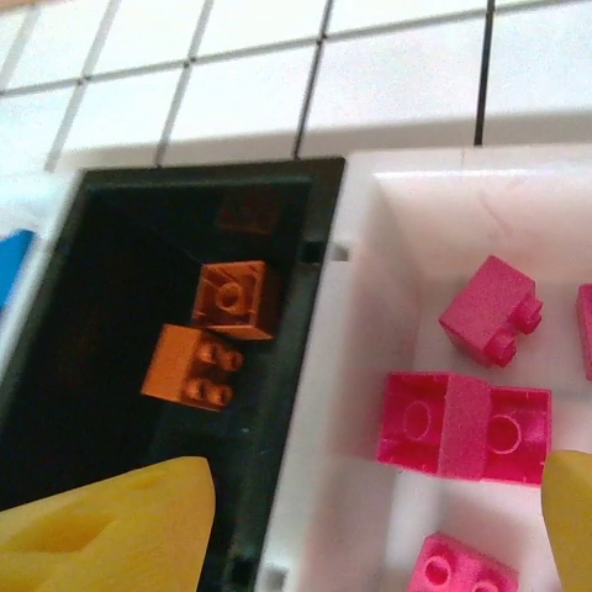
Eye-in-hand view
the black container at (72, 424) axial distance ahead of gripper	3.2 in
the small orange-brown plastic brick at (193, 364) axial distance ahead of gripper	4.1 in
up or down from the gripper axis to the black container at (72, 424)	down
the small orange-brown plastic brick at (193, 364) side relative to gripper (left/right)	left
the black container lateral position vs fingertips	4.6 in left
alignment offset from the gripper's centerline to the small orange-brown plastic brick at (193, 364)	2.9 in left, 1.7 in down
